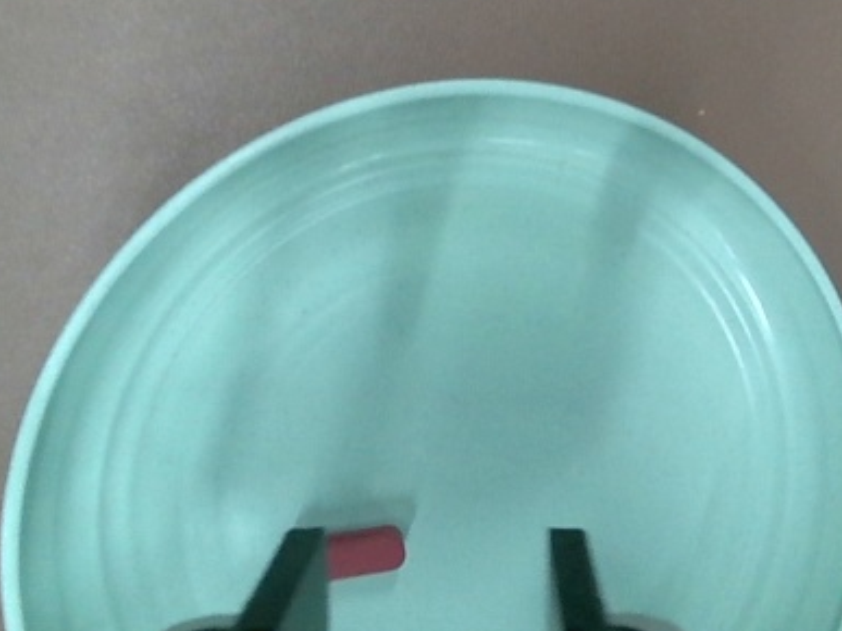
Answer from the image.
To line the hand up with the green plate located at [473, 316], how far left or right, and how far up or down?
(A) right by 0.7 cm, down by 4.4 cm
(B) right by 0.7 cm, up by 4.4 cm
B
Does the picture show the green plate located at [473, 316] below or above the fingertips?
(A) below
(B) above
B
